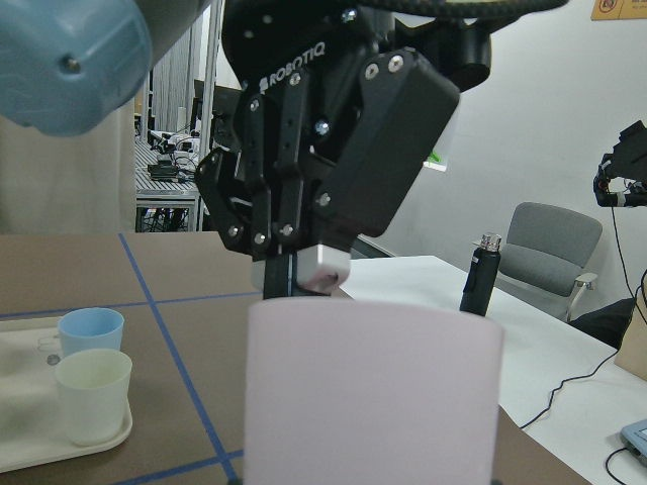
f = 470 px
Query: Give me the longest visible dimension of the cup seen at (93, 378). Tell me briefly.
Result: close to 10.2cm
